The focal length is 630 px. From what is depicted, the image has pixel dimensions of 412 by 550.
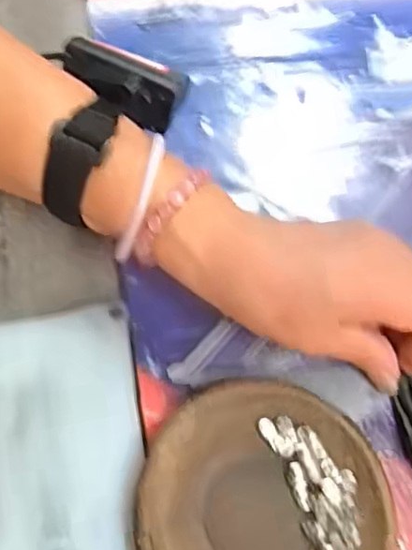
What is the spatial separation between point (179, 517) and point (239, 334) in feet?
0.308

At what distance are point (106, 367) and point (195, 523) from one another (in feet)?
0.263

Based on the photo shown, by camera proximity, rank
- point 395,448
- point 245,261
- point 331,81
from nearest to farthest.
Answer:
point 245,261
point 395,448
point 331,81

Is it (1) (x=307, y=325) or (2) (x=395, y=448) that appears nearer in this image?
(1) (x=307, y=325)

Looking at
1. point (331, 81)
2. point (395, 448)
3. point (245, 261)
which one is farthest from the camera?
point (331, 81)

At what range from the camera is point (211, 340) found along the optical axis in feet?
1.112

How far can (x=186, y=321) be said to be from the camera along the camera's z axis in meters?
0.342

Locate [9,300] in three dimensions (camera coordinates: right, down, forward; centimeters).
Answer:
(-10.7, 1.3, 33.7)

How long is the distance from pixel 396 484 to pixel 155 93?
0.225 meters

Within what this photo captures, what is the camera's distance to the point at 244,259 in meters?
0.284

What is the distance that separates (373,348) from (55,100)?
0.635ft

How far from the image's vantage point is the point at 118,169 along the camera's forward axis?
28.9cm

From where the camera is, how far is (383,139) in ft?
1.309

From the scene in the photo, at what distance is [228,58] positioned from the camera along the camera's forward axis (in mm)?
404

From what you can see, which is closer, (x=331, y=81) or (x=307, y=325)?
(x=307, y=325)

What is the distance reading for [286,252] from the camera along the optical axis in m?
0.286

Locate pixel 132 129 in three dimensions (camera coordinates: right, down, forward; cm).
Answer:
(-3.7, -7.3, 30.7)

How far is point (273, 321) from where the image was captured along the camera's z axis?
29.2 centimetres

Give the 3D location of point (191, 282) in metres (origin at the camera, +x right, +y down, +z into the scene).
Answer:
(-0.008, 0.002, 0.296)

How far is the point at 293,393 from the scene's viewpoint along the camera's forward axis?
0.324 meters

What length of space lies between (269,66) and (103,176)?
0.572 ft

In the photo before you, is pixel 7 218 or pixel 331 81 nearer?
pixel 7 218
